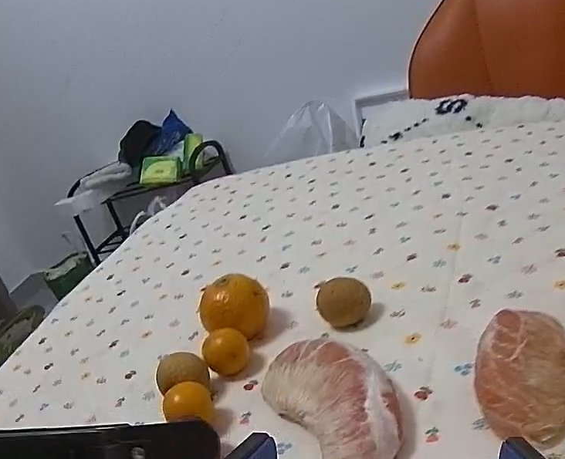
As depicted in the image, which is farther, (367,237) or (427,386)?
(367,237)

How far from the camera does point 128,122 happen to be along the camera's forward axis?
2.15m

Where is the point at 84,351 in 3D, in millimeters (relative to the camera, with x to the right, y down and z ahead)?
(-137, 78, 372)

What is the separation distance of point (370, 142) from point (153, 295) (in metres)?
0.53

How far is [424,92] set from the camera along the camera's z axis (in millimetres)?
854

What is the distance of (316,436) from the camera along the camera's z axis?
219mm

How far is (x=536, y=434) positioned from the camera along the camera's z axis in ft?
0.58

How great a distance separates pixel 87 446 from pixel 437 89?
79.6cm

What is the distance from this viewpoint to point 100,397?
311mm

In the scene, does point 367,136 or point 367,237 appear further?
point 367,136

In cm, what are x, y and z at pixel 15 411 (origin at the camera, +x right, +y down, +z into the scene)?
(-17.8, 11.0, 33.4)

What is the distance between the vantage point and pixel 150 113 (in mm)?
2090

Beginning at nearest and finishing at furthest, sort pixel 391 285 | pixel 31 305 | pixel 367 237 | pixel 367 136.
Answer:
pixel 391 285 → pixel 367 237 → pixel 367 136 → pixel 31 305

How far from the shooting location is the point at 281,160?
169.8cm

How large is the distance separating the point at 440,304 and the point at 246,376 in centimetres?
10.5

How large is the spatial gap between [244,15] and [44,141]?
3.551ft

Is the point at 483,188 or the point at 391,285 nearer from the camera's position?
the point at 391,285

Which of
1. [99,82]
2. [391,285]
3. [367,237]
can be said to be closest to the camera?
[391,285]

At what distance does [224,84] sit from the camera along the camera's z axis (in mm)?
1941

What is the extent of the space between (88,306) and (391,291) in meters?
0.25

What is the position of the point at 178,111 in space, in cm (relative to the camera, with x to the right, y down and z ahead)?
(-38.3, -43.0, 205.0)

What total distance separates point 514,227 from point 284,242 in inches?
6.49

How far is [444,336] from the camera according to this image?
257 mm
